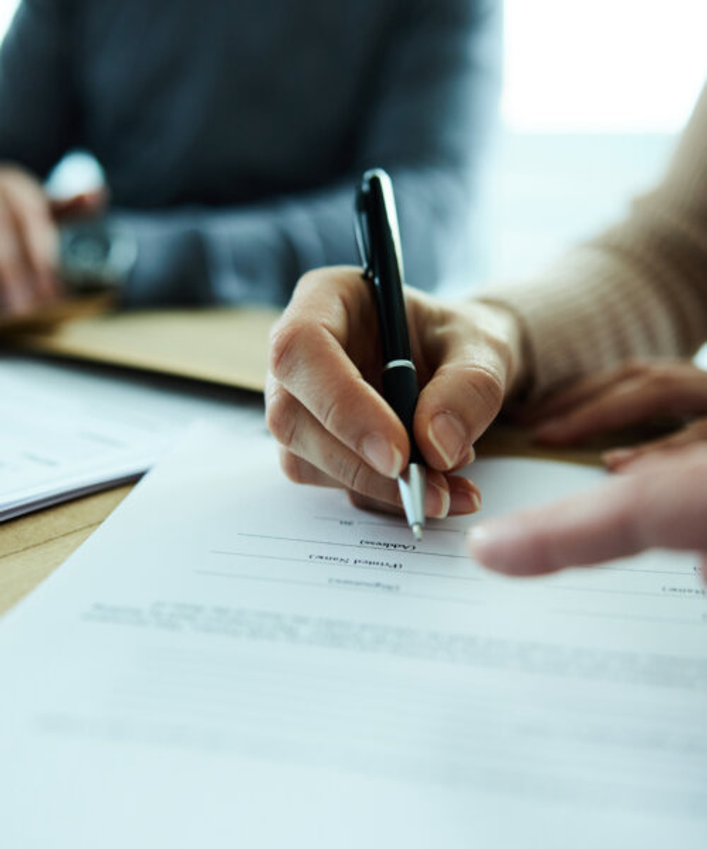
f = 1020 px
- Which object is physically larger, the black pen @ (392, 324) or the pen clip @ (364, 235)?
A: the pen clip B: the black pen
- B: the black pen
- I'd like the distance from the camera to the black pen @ (392, 324).
A: 62.5 cm B: 207.6 cm C: 34.3 cm D: 113.9 cm
- C: 34.3 cm
- What does the black pen @ (392, 324) measure across?
- 0.9 cm
